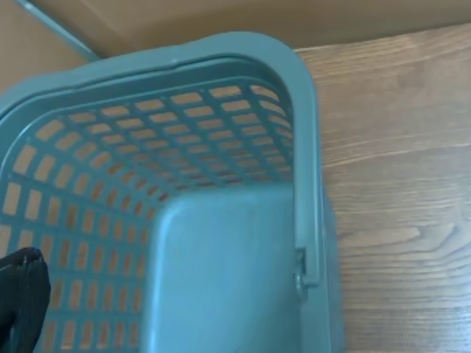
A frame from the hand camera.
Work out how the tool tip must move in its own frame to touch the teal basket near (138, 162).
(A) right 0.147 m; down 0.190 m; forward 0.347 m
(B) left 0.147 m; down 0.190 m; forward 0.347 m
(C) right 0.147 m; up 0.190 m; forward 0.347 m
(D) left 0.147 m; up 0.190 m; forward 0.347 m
(B)
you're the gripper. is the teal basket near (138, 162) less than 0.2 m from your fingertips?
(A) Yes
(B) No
(B)
